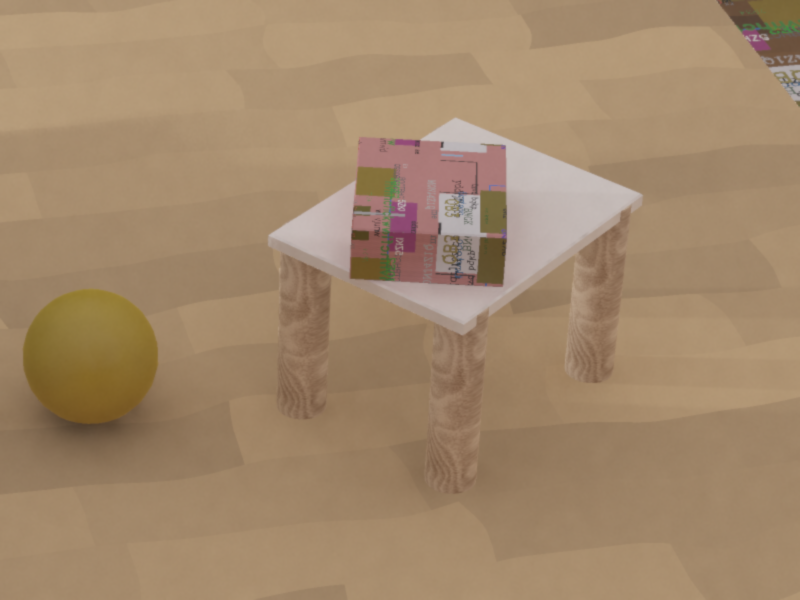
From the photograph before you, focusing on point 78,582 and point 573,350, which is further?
point 573,350

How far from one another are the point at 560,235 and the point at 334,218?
4.34 inches

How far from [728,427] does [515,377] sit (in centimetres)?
11.3

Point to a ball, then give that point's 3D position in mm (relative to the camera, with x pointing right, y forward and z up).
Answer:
(90, 356), at (-149, 1268, -27)

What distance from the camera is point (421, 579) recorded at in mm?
1222

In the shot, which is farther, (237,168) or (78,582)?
(237,168)

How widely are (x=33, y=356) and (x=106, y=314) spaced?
41mm

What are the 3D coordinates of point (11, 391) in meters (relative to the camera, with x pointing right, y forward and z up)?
(-0.196, 1.331, -0.046)

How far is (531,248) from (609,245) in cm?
6.0

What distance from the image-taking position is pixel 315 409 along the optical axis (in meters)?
1.322

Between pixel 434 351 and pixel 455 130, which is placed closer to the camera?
pixel 434 351

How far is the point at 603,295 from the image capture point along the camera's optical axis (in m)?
1.331

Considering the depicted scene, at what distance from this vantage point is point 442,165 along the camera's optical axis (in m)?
1.276

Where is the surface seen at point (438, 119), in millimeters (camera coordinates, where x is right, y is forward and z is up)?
(23, 1582, 108)

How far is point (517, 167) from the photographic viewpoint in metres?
1.334

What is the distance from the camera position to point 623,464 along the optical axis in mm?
1304

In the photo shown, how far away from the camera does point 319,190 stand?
4.945 ft

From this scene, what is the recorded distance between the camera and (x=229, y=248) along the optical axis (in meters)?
1.452
